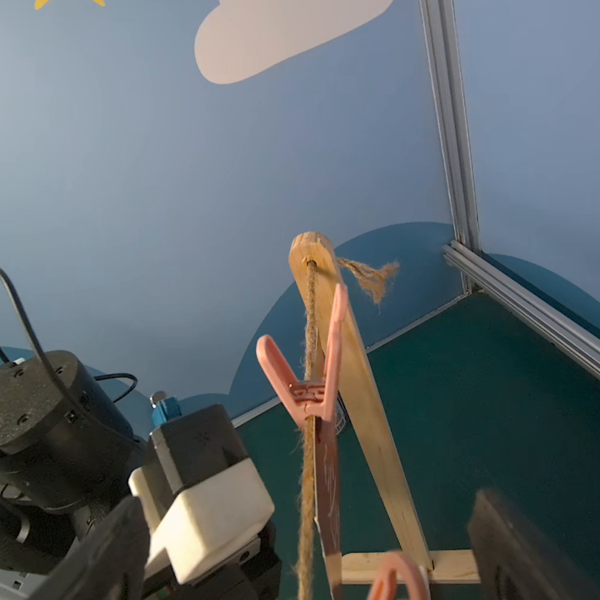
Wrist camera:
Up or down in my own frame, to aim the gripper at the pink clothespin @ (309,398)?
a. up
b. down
b.
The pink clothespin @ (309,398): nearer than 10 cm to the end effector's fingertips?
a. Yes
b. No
a.
